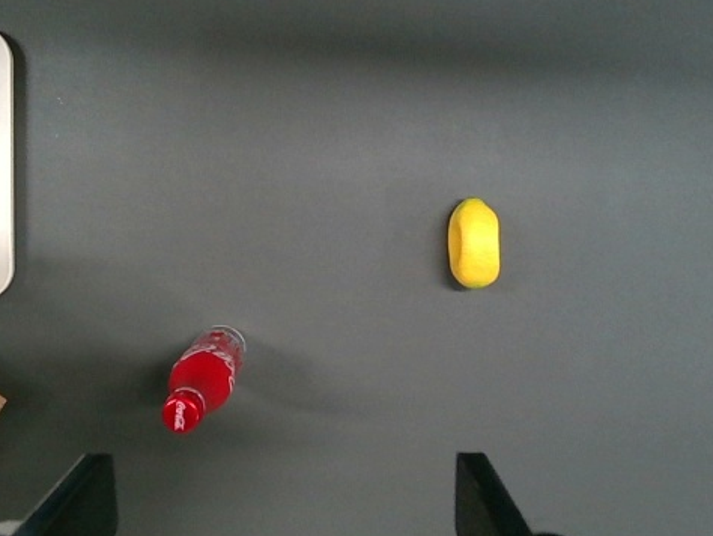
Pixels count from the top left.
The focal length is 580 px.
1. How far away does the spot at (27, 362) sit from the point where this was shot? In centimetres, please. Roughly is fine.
57 cm
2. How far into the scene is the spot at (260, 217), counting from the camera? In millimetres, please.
579 mm
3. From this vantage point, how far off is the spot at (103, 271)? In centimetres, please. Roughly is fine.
57 cm
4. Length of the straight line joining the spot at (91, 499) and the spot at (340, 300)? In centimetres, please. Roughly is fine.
47 cm
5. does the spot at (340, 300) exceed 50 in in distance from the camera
no
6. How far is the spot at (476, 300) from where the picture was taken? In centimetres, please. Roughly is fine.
61 cm
